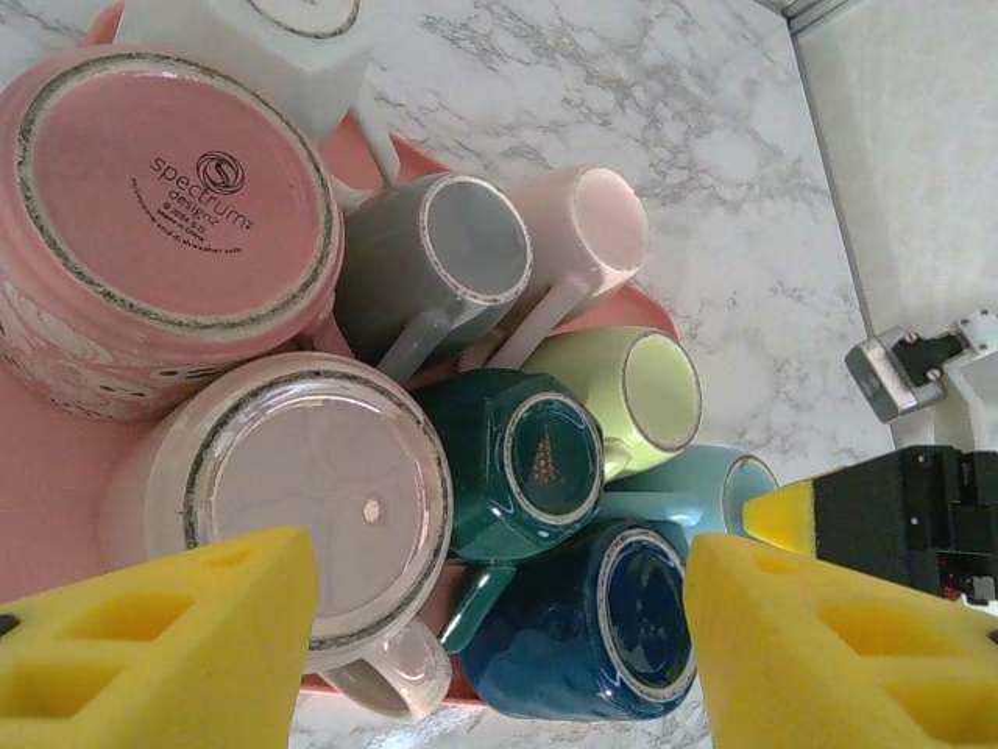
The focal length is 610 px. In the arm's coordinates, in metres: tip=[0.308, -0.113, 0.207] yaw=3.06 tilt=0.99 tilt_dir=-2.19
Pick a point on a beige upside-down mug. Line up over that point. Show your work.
Beige upside-down mug: pixel (304, 500)
Going straight down, the gripper lands at: (314, 555)
Gap right in the picture: about -0.004 m
Gap up in the picture: about 0.014 m
Picture right, in the arm's axes = (cos(yaw), sin(yaw)) = (cos(3.06), sin(3.06)) = (-0.997, 0.082)
Picture up, in the arm's axes = (-sin(yaw), cos(yaw)) = (-0.082, -0.997)
Move = gap right * picture right + gap up * picture up = -0.004 * (-0.997, 0.082) + 0.014 * (-0.082, -0.997) = (0.003, -0.014) m
Goal = tip + move = (0.308, -0.113) + (0.003, -0.014) = (0.311, -0.127) m
Distance to move = sqrt(0.003^2 + (-0.014)^2) = 0.014 m
Lined up before the move (within 0.02 m)? 0.014 < 0.02, so yes
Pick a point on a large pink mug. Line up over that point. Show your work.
Large pink mug: pixel (158, 205)
Going straight down, the gripper lands at: (314, 555)
Gap right in the picture: about -0.049 m
Gap up in the picture: about 0.082 m
Picture right, in the arm's axes = (cos(yaw), sin(yaw)) = (cos(3.06), sin(3.06)) = (-0.997, 0.082)
Picture up, in the arm's axes = (-sin(yaw), cos(yaw)) = (-0.082, -0.997)
Move = gap right * picture right + gap up * picture up = -0.049 * (-0.997, 0.082) + 0.082 * (-0.082, -0.997) = (0.042, -0.086) m
Goal = tip + move = (0.308, -0.113) + (0.042, -0.086) = (0.350, -0.199) m
Distance to move = sqrt(0.042^2 + (-0.086)^2) = 0.096 m
Lined up before the move (within 0.02 m)? 0.096 >= 0.02, so no
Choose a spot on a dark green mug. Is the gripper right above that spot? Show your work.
Dark green mug: pixel (523, 459)
Going straight down, the gripper lands at: (314, 555)
Gap right in the picture: about 0.072 m
Gap up in the picture: about 0.032 m
Picture right, in the arm's axes = (cos(yaw), sin(yaw)) = (cos(3.06), sin(3.06)) = (-0.997, 0.082)
Picture up, in the arm's axes = (-sin(yaw), cos(yaw)) = (-0.082, -0.997)
Move = gap right * picture right + gap up * picture up = 0.072 * (-0.997, 0.082) + 0.032 * (-0.082, -0.997) = (-0.074, -0.026) m
Goal = tip + move = (0.308, -0.113) + (-0.074, -0.026) = (0.234, -0.139) m
Distance to move = sqrt((-0.074)^2 + (-0.026)^2) = 0.078 m
Lined up (within 0.02 m)? 0.078 >= 0.02, so no
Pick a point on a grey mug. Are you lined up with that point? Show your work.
Grey mug: pixel (438, 258)
Going straight down, the gripper lands at: (314, 555)
Gap right in the picture: about 0.040 m
Gap up in the picture: about 0.101 m
Picture right, in the arm's axes = (cos(yaw), sin(yaw)) = (cos(3.06), sin(3.06)) = (-0.997, 0.082)
Picture up, in the arm's axes = (-sin(yaw), cos(yaw)) = (-0.082, -0.997)
Move = gap right * picture right + gap up * picture up = 0.040 * (-0.997, 0.082) + 0.101 * (-0.082, -0.997) = (-0.048, -0.097) m
Goal = tip + move = (0.308, -0.113) + (-0.048, -0.097) = (0.260, -0.210) m
Distance to move = sqrt((-0.048)^2 + (-0.097)^2) = 0.108 m
Lined up (within 0.02 m)? 0.108 >= 0.02, so no
